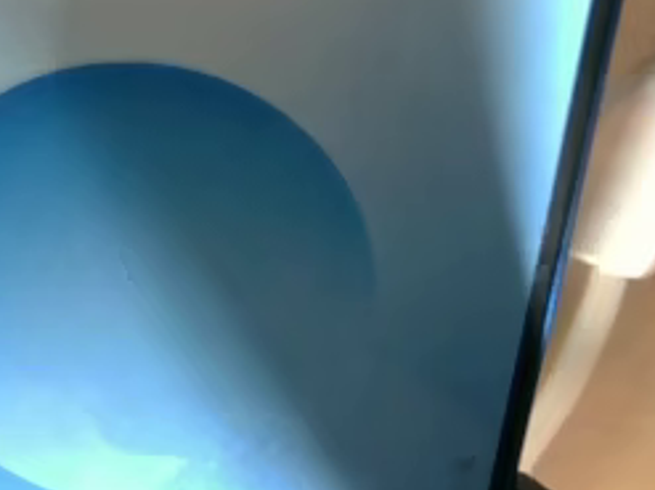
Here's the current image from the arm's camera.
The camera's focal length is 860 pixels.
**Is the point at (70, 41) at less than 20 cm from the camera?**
Yep

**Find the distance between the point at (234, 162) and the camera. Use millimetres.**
76

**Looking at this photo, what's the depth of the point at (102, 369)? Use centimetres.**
8.1

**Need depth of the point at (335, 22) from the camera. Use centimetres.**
7.3

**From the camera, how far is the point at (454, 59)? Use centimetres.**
7.6

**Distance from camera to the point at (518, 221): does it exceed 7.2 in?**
Nope

